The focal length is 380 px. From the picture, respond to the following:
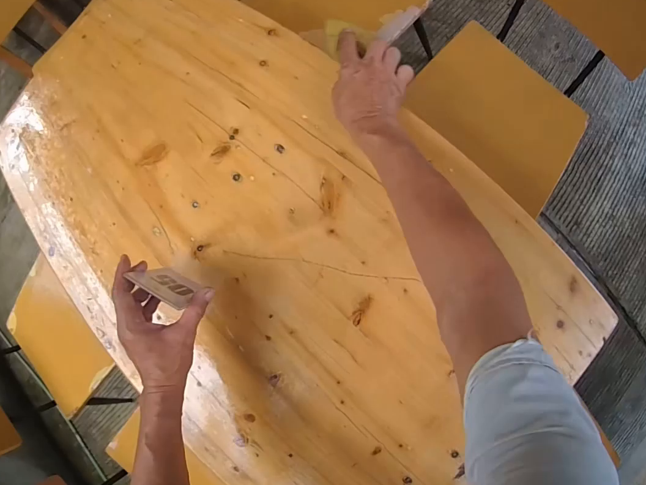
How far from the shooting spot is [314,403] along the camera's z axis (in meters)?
0.484

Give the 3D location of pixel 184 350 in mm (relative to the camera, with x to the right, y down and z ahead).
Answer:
(-148, 120, 381)

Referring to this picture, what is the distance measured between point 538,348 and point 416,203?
18.7 cm

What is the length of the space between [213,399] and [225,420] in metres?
0.036

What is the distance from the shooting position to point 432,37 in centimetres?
126.9

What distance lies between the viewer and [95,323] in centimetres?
52.7

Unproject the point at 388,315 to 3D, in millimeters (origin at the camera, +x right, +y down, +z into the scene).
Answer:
(88, 96, 488)

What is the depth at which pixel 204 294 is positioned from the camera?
408 millimetres

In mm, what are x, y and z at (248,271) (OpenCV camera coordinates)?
(-101, 41, 511)

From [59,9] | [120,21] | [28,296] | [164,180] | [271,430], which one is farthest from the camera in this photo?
[59,9]

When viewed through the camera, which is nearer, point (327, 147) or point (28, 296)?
point (327, 147)

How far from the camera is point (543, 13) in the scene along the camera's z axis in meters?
1.215

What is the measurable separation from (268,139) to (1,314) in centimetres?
192.1

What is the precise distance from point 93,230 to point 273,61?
1.344ft

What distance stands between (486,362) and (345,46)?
17.72 inches

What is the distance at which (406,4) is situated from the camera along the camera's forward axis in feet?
3.022

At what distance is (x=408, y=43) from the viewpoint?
1258 millimetres

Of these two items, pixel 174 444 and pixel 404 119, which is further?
pixel 404 119

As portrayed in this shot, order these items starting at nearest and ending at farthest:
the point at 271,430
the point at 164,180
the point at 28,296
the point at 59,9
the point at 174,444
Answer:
the point at 174,444
the point at 271,430
the point at 164,180
the point at 28,296
the point at 59,9

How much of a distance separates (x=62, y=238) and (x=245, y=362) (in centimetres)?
39.7

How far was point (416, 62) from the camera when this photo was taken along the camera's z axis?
1291 millimetres

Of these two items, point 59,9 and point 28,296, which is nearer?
point 28,296

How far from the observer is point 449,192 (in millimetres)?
363
